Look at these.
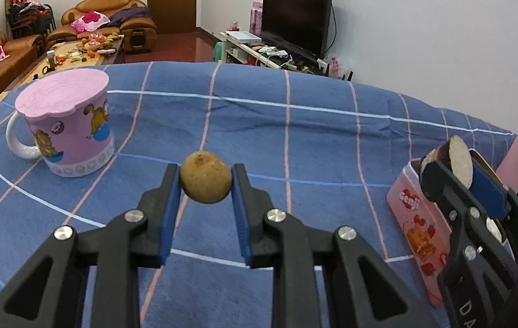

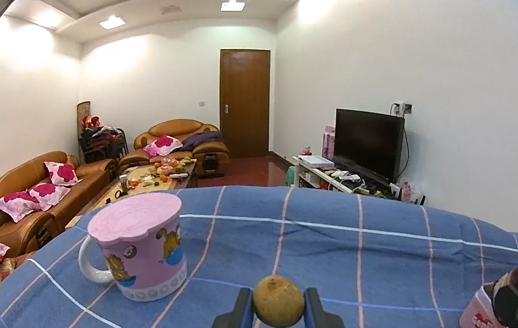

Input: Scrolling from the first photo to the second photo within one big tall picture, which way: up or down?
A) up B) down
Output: A
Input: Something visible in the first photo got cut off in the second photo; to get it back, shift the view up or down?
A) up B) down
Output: B
